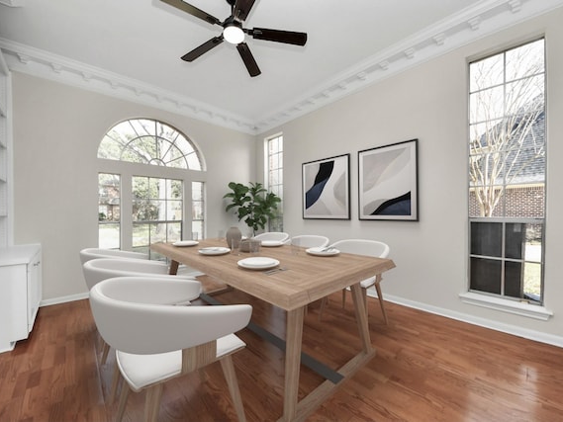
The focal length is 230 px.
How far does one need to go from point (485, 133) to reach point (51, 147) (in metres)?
5.01

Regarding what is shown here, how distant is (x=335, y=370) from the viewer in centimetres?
165

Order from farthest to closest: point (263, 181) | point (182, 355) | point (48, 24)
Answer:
point (263, 181) → point (48, 24) → point (182, 355)

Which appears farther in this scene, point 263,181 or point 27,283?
point 263,181

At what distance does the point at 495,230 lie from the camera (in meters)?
2.28

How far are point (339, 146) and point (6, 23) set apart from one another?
3949 millimetres

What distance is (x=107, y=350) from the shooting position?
1.73 metres

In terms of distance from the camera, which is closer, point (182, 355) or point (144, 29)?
point (182, 355)

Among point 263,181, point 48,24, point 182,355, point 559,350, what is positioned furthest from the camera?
point 263,181

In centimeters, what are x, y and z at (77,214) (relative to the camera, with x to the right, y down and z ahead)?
(-271, 5, 318)

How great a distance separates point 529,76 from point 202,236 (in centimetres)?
475

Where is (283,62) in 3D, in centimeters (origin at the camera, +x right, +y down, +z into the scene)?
(3, -197, 310)

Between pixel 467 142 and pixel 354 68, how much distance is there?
171 centimetres

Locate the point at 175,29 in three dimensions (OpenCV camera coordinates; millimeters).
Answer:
(-1133, -1955, 2539)

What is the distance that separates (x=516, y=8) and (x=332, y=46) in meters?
1.66

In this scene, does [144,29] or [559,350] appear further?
[144,29]

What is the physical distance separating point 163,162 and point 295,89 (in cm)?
249

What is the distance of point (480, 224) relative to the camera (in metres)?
2.37

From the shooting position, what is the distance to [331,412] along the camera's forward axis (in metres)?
1.32

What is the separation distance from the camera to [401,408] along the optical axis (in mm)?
1332

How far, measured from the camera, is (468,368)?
65.3 inches

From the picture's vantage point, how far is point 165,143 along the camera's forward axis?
403cm

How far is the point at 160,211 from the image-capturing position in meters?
3.99
